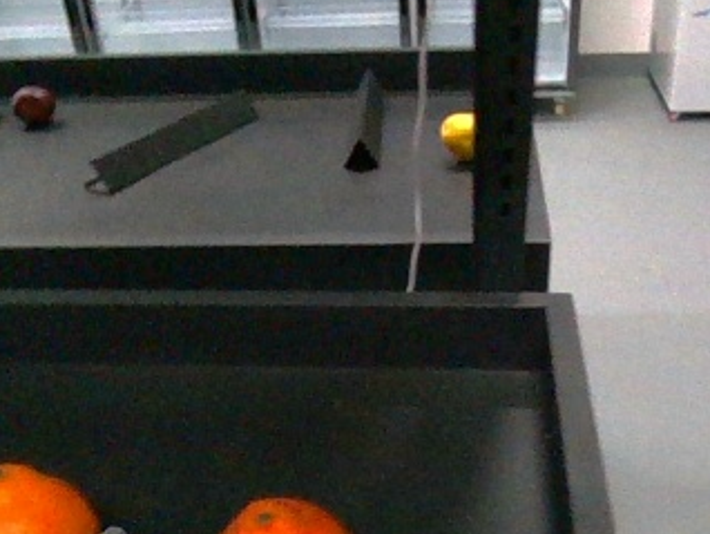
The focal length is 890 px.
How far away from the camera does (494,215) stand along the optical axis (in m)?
0.837

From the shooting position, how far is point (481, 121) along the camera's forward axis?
797 millimetres

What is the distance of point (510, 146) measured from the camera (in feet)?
2.615

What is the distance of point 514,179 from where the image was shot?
81.5 centimetres

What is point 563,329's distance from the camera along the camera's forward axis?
2.521 feet

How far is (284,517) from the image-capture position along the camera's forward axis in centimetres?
55.3
